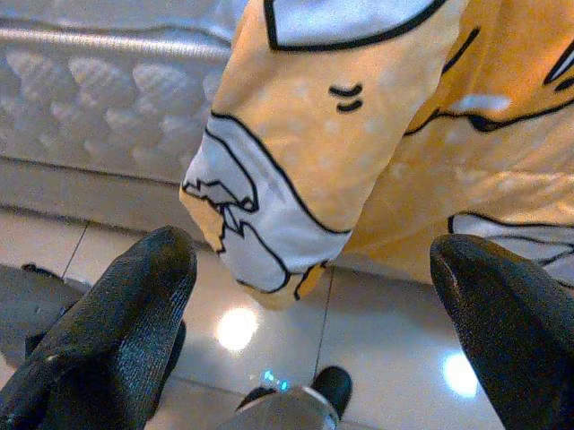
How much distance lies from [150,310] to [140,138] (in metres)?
0.378

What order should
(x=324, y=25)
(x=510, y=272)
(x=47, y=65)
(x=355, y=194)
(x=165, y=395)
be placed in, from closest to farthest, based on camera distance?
(x=510, y=272) < (x=324, y=25) < (x=355, y=194) < (x=47, y=65) < (x=165, y=395)

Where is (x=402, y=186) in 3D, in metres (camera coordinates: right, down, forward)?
(0.104, -0.024, 0.322)

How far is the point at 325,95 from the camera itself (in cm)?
21.1

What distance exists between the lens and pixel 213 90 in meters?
0.318

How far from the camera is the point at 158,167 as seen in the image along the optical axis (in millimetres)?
459

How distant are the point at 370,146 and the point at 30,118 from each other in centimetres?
40.9

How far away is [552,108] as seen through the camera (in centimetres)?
24.2

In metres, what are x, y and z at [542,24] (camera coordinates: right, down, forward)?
(0.152, -0.113, 0.212)

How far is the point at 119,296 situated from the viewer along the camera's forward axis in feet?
0.221

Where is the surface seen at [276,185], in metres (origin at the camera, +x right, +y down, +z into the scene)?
(-0.007, -0.021, 0.275)

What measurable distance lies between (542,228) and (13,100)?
548 millimetres

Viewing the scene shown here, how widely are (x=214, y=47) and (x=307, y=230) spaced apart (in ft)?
0.537

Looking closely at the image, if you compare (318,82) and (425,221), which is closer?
(318,82)

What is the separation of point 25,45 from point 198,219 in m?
0.223

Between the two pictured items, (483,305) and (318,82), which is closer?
(483,305)

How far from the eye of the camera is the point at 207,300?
0.715 metres

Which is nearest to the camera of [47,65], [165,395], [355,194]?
[355,194]

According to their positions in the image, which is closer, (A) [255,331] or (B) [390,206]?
(B) [390,206]

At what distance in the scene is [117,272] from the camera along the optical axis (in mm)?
74

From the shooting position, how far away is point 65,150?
47.1 cm

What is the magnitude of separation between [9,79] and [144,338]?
41.8 centimetres

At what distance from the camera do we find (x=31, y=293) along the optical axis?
33.2 centimetres
